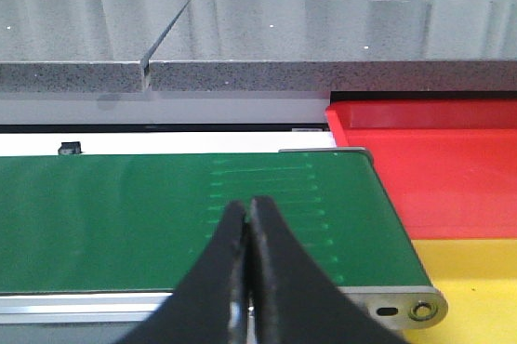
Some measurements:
Prompt: with the gripper stationary, does the yellow tray at pixel [490, 281] need to move left to line up with it?
Response: Yes

Prompt: Looking across the image horizontally, which side of the red tray at pixel [461, 163] are the gripper fingers on?
Response: Left

Prompt: In the frame, which way do you look from the red tray at pixel [461, 163] to find the yellow tray at pixel [490, 281]: down or up?
Response: Down

Prompt: Does sliding the red tray at pixel [461, 163] across to the yellow tray at pixel [490, 281] bring it closer to the camera or take it farther from the camera?
Response: Closer

